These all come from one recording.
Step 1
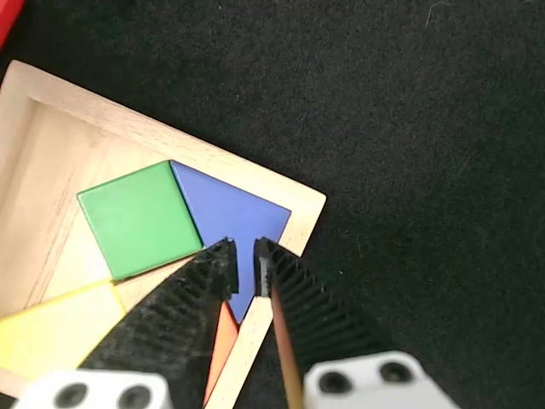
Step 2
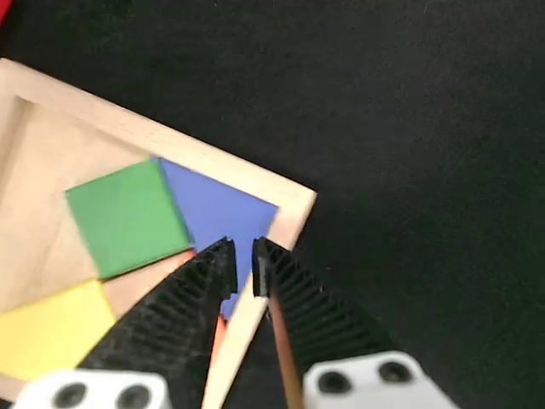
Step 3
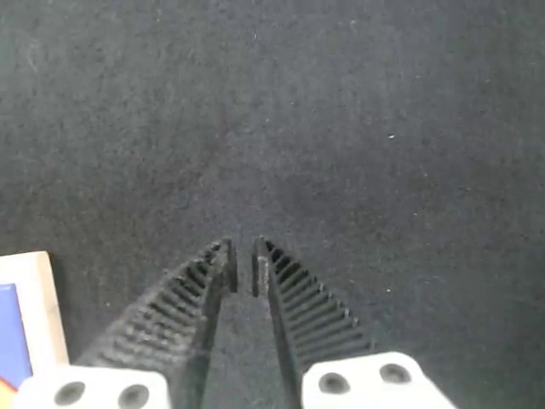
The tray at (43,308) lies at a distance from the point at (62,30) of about 11 centimeters.
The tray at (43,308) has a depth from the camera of 16 centimeters.
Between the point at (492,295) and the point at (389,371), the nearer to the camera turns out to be the point at (389,371).
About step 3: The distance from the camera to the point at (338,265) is 16 centimeters.
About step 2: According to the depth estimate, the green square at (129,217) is 14 centimeters from the camera.
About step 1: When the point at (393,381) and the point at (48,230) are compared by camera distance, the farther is the point at (48,230).
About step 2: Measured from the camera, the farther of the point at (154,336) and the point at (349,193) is the point at (349,193).
